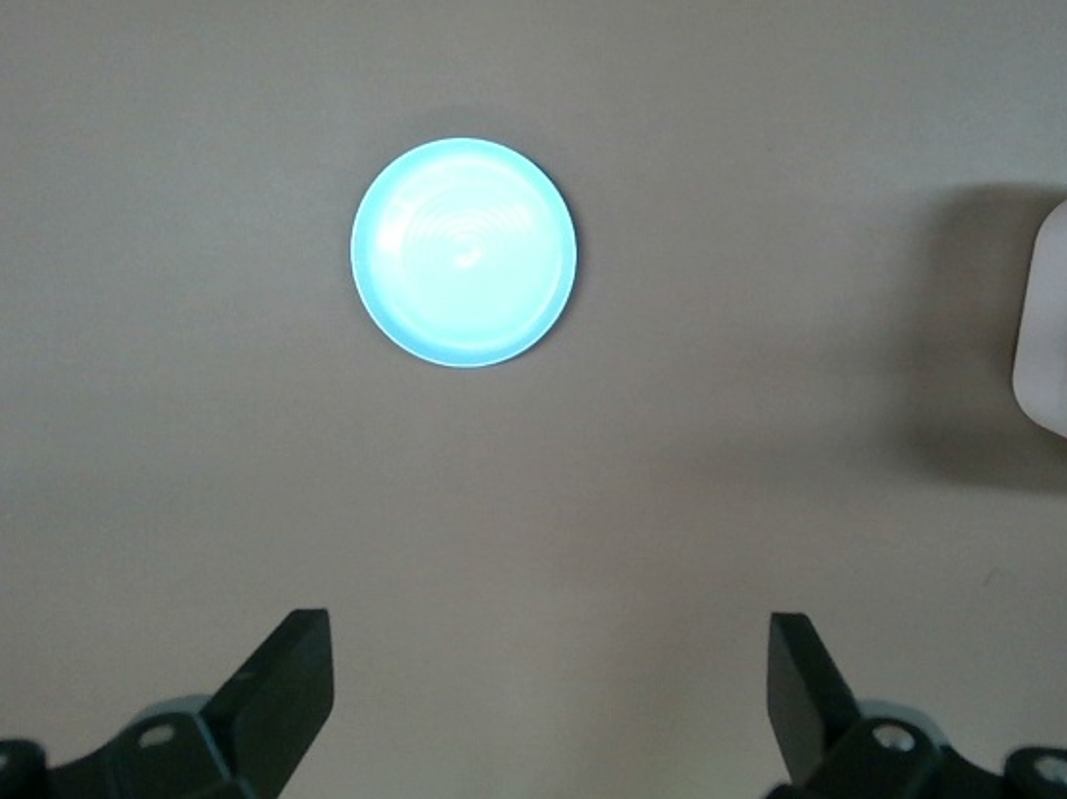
* **width of the blue plate (cm):** 18.4
* **the blue plate distance to camera (cm):** 61.1
